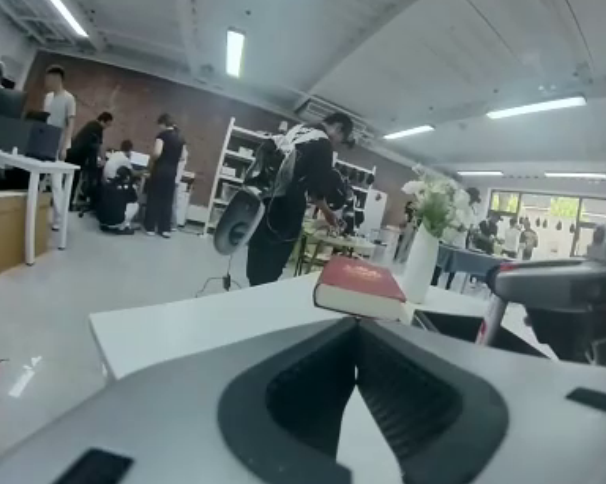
Q: Camera distance of point (196, 342) in feet?
A: around 0.9ft
Q: Depth estimate for point (349, 35), please. Give it in feet.
A: around 6.7ft
Q: Which is more close to camera, point (305, 26) or point (196, 40)?
A: point (305, 26)
Q: Range to point (130, 227) in feet?
A: around 9.3ft
